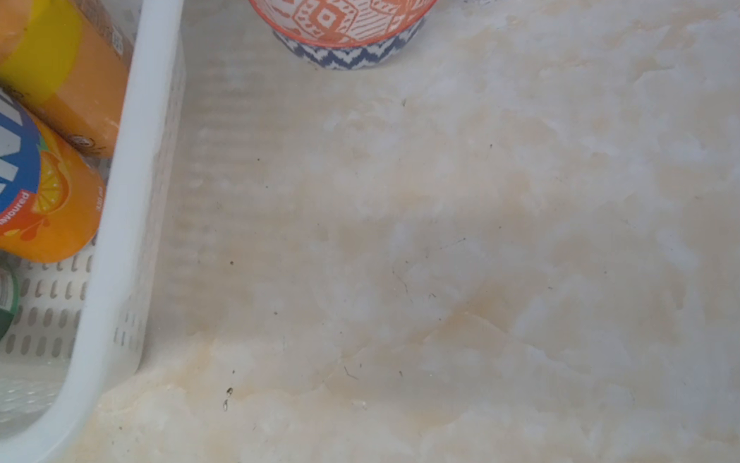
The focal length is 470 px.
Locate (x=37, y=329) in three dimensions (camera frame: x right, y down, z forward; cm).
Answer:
(-19.0, 5.3, 25.4)

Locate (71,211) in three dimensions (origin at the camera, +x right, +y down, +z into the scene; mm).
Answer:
(-156, -9, 236)

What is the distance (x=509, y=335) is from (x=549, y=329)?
0.021 metres

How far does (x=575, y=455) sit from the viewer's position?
0.236m

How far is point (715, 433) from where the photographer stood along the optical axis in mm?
239

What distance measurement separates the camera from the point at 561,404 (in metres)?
0.243

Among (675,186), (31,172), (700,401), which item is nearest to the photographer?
(31,172)

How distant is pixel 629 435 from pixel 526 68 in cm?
19.9

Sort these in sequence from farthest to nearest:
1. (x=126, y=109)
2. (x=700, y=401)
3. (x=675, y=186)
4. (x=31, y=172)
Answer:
(x=675, y=186)
(x=700, y=401)
(x=31, y=172)
(x=126, y=109)

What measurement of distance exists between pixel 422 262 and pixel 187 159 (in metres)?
0.154

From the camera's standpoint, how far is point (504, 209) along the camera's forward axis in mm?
275

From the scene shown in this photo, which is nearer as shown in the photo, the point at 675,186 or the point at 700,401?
the point at 700,401

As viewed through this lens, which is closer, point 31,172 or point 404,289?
point 31,172

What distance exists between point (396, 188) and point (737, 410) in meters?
0.200

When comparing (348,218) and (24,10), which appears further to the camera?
(348,218)

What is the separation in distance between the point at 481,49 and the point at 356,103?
0.084 metres

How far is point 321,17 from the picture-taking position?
0.308 meters

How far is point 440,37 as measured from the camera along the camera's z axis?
31.1 cm

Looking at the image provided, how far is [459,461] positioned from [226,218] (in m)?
0.178

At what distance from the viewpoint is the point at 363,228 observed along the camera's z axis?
0.273 metres

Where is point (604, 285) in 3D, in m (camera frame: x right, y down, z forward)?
(0.124, 0.028, 0.262)

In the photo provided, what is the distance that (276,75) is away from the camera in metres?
0.305

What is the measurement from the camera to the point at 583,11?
314 mm
